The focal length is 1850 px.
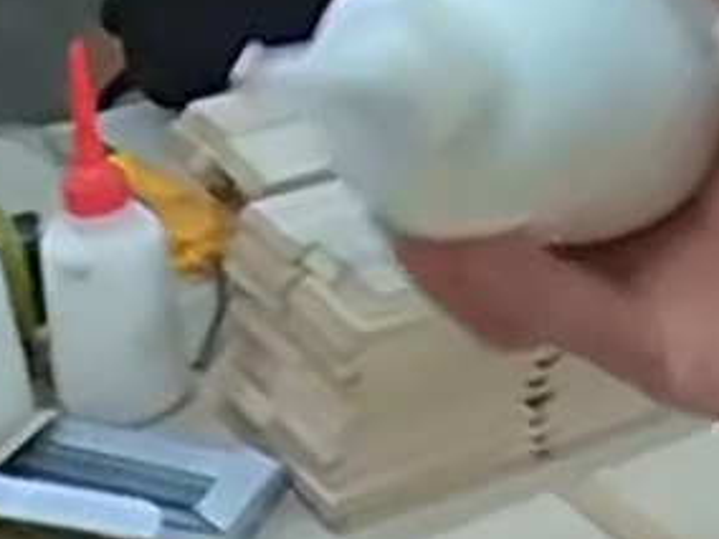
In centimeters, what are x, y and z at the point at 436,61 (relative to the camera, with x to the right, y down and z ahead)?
(1.3, -3.4, 30.7)

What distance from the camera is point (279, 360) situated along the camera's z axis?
0.781 m

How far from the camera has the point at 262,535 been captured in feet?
2.481

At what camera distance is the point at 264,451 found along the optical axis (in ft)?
2.587

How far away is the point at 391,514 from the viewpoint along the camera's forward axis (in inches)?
29.31

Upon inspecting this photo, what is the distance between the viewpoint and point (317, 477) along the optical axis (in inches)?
30.12

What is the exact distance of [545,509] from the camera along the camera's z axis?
55.6cm

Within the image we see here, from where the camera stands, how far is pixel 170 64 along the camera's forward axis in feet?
3.599

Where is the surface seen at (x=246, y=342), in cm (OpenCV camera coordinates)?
(-5.0, 3.2, 81.5)

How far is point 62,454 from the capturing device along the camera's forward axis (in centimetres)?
79.3

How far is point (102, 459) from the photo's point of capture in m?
0.793
